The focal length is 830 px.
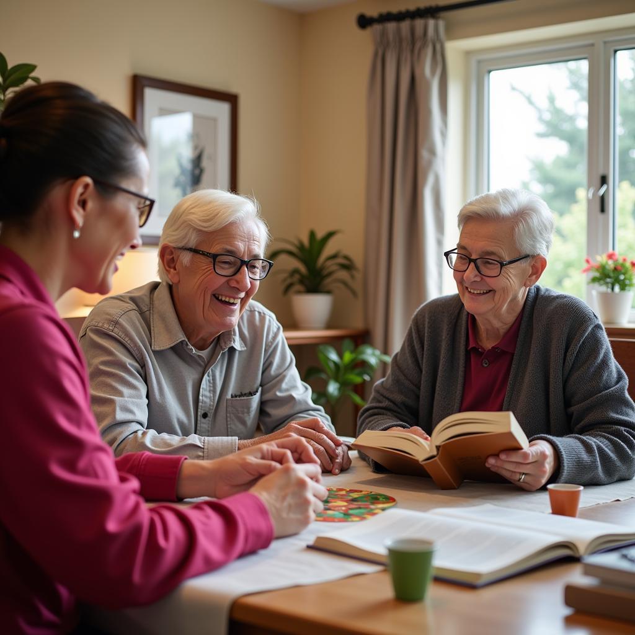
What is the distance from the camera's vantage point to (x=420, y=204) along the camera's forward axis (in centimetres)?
427

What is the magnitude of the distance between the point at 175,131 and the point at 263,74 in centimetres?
78

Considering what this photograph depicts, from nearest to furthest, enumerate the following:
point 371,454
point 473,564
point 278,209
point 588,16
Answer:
point 473,564 < point 371,454 < point 588,16 < point 278,209

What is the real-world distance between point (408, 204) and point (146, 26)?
1590 millimetres

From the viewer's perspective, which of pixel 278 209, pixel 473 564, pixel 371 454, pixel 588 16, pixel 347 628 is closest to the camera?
pixel 347 628

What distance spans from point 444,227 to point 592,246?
745 millimetres

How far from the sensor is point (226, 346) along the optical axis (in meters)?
2.04

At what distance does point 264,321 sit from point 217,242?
0.89 ft

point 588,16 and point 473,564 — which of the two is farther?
point 588,16

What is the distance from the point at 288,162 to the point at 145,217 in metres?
3.73

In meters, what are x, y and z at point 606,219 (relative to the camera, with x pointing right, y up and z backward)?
(1.43, 0.48, -4.09)

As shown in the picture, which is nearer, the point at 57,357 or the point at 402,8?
the point at 57,357

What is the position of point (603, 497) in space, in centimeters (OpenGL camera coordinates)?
(56, -35, -161)

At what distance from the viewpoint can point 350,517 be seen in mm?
1400

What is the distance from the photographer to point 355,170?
4.70 m

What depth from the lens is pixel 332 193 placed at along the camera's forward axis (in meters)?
4.83

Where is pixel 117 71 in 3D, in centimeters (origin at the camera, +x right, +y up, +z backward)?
(-96, 118, -395)

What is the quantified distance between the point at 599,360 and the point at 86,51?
9.57 ft

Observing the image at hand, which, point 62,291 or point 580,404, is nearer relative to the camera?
point 62,291

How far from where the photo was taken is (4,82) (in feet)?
9.35

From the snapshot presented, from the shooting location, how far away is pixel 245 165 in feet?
15.1

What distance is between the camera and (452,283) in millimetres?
4496

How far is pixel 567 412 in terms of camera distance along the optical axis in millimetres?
1917
